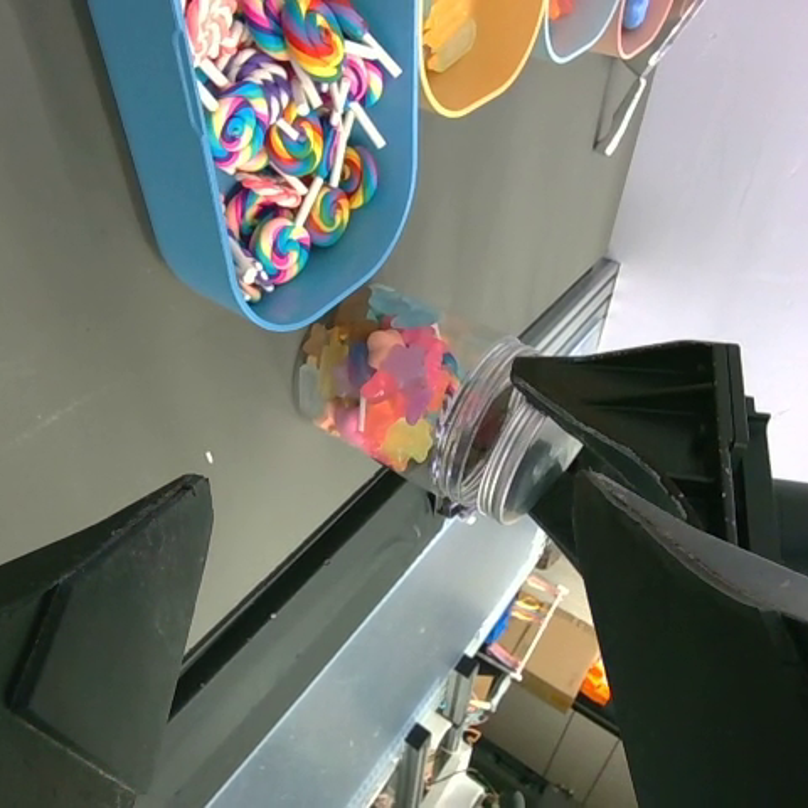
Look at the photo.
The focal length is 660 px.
the blue tray @ column 138, row 32 L-R distance from jaws:
6.3 centimeters left
the blue tray @ column 138, row 32 offset from the gripper tips along pointing direction:
9.3 centimeters
